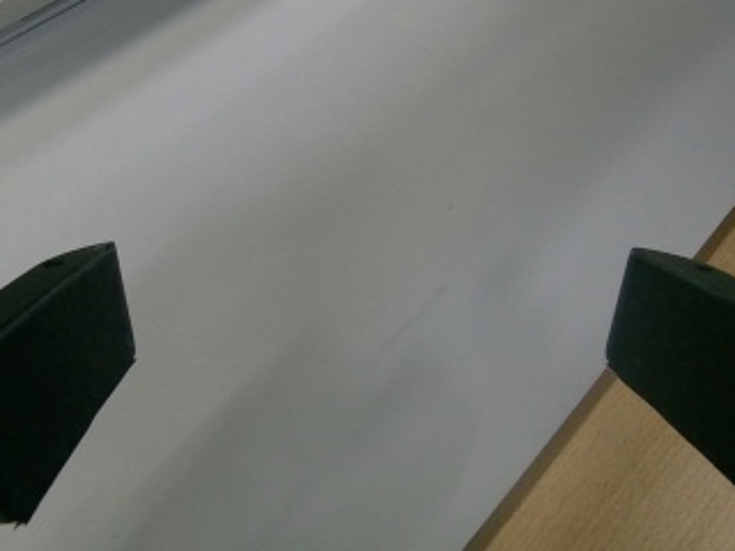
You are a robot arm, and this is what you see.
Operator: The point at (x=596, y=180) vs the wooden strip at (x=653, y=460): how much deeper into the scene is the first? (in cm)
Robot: Depth difference is 2.8 centimeters.
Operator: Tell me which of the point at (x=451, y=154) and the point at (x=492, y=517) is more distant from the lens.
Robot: I'd go with the point at (x=451, y=154).
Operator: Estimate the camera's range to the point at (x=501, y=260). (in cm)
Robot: The depth is 14.9 centimeters.
